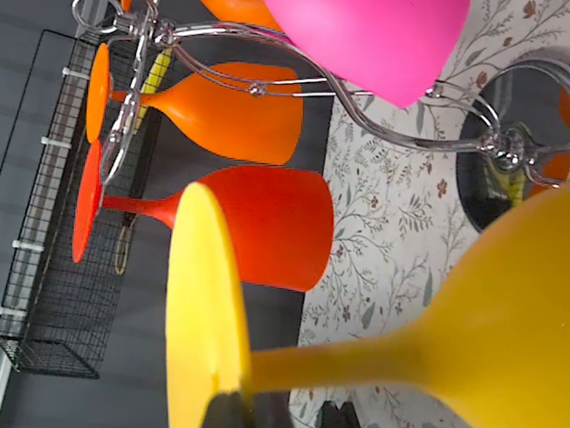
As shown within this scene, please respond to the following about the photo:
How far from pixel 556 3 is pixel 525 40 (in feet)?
0.127

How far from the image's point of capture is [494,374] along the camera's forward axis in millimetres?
140

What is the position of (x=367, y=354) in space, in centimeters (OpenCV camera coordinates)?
(1.6, 2.4, 12.3)

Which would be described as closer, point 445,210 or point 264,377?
point 264,377

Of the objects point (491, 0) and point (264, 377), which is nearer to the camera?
point (264, 377)

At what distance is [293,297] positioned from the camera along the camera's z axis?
2.915 feet

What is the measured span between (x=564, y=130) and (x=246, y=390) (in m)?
0.404

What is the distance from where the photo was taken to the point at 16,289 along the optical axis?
73.5cm

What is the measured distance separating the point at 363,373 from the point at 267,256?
0.292 metres

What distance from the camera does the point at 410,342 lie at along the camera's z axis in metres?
0.143

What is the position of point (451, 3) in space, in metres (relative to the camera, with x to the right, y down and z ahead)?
(0.083, -0.100, 0.287)

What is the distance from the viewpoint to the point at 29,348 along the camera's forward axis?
742 mm

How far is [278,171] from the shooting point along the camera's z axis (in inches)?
16.88

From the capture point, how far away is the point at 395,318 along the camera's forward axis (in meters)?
0.636

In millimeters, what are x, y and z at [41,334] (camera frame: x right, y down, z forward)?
(-305, 134, 756)

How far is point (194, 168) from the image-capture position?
831 mm

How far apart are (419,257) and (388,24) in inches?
14.19

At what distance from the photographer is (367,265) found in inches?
27.70

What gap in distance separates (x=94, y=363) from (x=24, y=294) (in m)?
0.122

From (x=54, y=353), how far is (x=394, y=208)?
442mm
